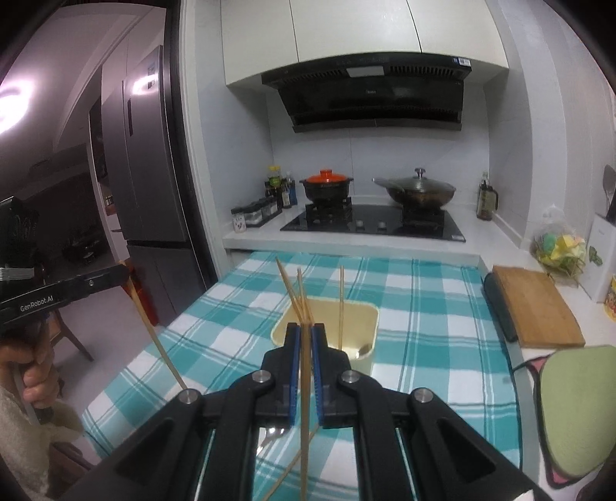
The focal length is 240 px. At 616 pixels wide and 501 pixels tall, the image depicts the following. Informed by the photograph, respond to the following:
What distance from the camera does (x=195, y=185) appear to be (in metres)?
0.845

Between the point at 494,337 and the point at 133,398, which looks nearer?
the point at 133,398

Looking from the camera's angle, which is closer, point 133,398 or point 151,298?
point 133,398

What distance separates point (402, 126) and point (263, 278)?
100.0cm

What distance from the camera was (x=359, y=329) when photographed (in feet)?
1.398

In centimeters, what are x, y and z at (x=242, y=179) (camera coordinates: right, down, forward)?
(-30.3, -43.0, 109.0)

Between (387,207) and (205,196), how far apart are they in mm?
870

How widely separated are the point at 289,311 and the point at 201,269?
80.4cm

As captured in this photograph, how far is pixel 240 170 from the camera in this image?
3.497ft

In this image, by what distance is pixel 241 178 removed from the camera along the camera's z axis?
3.531 ft

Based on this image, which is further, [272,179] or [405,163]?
[272,179]

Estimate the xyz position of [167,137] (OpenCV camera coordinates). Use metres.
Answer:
(-0.597, -0.565, 0.795)

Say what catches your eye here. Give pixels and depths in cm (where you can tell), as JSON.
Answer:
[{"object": "fridge", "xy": [146, 174], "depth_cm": 95.1}, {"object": "green mat", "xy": [578, 405]}, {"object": "wooden cutting board", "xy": [535, 308]}, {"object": "pale chopstick", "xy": [305, 385]}, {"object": "lidded wok", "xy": [420, 191], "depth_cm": 77.6}, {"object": "spoon", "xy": [364, 350]}]

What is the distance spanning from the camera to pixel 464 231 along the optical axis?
0.800 m

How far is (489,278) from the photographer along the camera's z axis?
1.675ft

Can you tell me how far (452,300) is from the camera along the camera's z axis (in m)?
0.545

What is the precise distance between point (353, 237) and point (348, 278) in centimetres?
20.4

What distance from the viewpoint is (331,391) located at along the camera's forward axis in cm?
7.6
